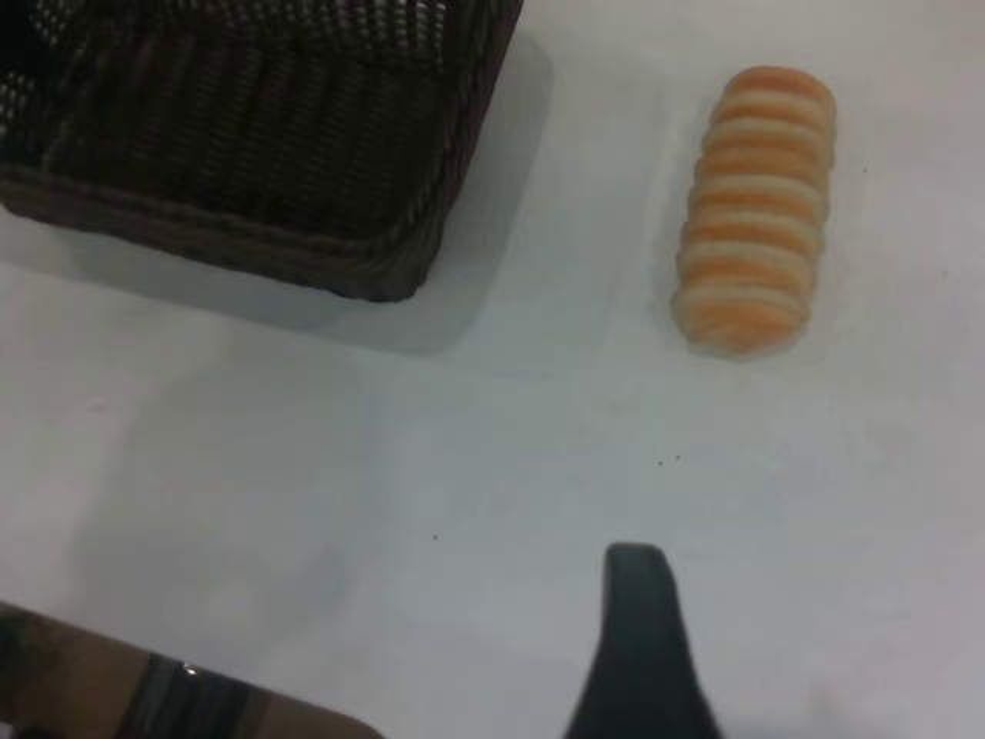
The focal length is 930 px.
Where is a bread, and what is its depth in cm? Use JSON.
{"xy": [750, 237], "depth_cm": 42.4}
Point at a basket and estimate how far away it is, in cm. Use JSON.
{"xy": [282, 139], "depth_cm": 50.5}
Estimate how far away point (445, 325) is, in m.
0.479
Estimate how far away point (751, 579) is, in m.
0.417
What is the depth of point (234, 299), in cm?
50.1
